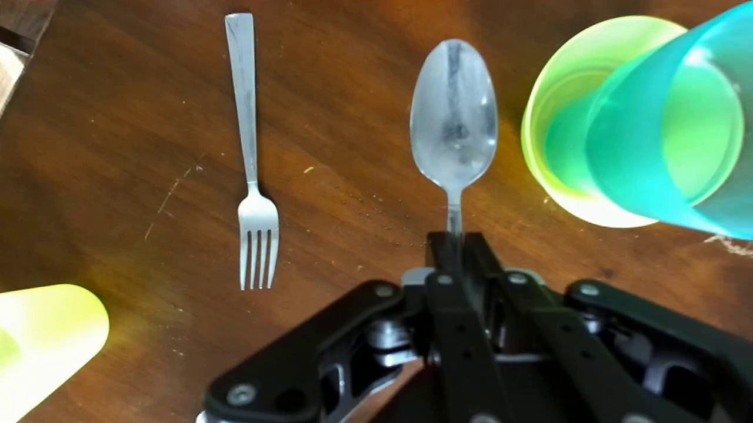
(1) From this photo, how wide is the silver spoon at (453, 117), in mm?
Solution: 34 millimetres
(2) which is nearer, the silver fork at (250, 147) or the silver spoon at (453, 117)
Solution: the silver spoon
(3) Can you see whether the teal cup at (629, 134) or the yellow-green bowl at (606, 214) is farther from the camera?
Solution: the yellow-green bowl
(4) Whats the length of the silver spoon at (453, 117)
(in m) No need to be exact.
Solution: 0.08 metres
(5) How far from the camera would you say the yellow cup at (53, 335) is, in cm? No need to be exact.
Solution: 26 centimetres
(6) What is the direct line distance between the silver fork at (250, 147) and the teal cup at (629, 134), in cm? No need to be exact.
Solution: 22 centimetres
